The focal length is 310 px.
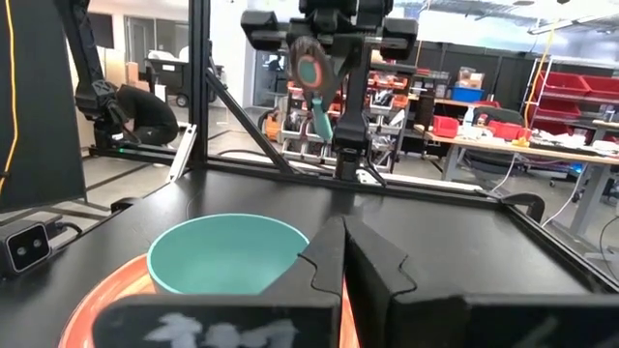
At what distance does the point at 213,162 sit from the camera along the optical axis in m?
0.713

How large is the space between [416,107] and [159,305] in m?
2.574

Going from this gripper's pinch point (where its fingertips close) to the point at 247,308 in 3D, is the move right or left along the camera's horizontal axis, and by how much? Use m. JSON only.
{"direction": "left", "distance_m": 0.018}

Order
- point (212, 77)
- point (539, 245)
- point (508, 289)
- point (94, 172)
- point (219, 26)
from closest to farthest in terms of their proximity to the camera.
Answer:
point (508, 289) < point (539, 245) < point (212, 77) < point (94, 172) < point (219, 26)

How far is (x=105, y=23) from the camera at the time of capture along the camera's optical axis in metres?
3.806

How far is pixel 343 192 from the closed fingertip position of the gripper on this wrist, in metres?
0.552

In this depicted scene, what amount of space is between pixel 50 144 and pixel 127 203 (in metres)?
1.645

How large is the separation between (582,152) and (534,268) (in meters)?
2.126

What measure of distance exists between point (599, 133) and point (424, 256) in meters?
3.330

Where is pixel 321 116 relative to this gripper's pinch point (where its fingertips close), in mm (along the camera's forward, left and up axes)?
(230, -2, 81)

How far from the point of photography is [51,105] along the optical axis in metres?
1.660

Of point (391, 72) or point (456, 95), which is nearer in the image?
point (391, 72)

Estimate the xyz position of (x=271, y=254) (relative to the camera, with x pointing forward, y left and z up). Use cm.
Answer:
(33.7, 4.2, -8.6)

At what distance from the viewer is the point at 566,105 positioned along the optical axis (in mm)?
3357

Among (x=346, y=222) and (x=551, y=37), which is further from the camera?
(x=551, y=37)

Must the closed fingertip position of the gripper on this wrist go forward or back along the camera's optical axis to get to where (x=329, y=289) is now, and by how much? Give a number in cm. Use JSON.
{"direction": "back", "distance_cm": 5.1}

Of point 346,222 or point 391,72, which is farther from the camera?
point 391,72

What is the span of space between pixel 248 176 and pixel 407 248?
0.368 meters

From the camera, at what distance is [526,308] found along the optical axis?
35 mm

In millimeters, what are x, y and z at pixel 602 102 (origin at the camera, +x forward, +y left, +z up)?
(3250, -3042, 743)

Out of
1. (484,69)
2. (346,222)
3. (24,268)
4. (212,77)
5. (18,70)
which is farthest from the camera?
(484,69)

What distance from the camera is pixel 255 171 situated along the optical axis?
2.267 feet

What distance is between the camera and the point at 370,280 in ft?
0.232

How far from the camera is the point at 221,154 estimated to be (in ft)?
2.607

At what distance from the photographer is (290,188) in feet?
2.117

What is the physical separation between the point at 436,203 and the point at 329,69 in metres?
0.463

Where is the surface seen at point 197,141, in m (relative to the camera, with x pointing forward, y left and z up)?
(0.689, 0.247, 0.072)
